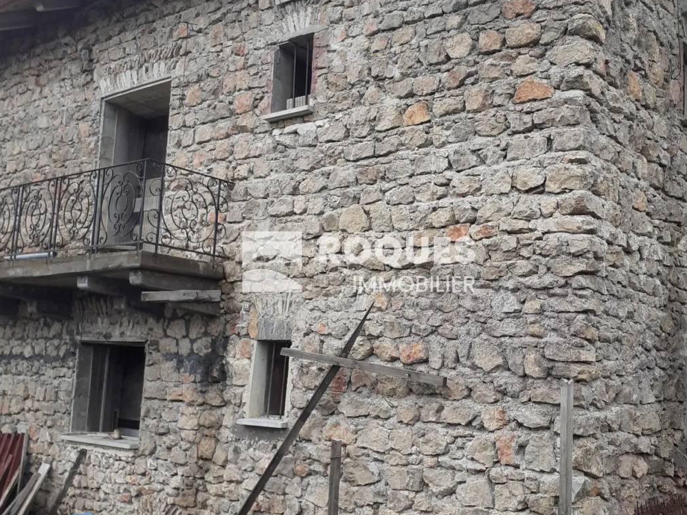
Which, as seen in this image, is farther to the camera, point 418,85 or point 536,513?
point 418,85

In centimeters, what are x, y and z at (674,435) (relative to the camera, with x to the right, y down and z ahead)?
(273, 147, 619)

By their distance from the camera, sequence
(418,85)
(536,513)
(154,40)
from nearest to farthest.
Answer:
(536,513) < (418,85) < (154,40)

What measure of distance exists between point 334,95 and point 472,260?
203 cm

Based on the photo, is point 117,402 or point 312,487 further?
point 117,402

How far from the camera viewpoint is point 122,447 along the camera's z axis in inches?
300

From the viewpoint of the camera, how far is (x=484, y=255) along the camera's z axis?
561 cm

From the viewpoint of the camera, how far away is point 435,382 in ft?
18.3

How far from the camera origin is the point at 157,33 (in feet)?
26.9

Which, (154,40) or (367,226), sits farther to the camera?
(154,40)

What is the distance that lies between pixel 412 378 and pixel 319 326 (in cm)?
108

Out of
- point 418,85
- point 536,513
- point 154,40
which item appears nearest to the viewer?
point 536,513

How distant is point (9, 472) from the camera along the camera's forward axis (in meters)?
8.53

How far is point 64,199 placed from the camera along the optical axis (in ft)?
29.5

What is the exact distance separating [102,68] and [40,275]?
8.81ft

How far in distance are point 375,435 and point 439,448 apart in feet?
1.88

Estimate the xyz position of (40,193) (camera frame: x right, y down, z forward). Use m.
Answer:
(-3.56, -0.75, 8.97)

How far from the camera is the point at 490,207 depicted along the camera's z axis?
561cm

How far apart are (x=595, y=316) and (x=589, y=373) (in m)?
0.40

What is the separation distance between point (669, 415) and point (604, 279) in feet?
5.13

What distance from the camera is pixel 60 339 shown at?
28.3 feet

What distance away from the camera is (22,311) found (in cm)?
908

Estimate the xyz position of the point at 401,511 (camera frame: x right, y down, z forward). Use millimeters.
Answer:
(438, 1914, 5694)
